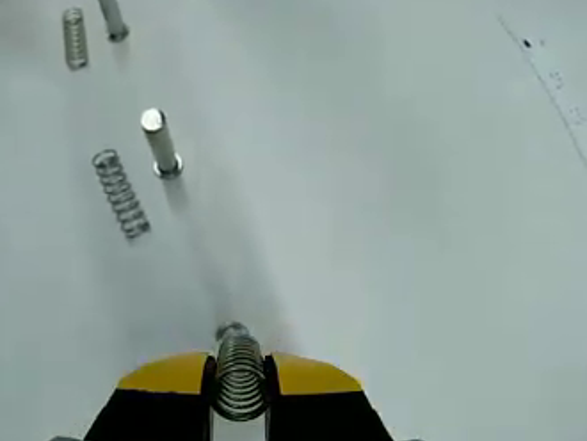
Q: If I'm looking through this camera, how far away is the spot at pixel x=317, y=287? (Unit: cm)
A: 20.9 cm
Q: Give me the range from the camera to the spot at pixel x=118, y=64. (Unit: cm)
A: 21.9 cm
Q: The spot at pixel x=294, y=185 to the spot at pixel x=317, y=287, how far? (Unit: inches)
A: 2.4 in
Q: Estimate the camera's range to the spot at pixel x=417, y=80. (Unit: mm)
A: 262 mm
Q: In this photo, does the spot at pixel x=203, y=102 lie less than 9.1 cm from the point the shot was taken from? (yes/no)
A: No
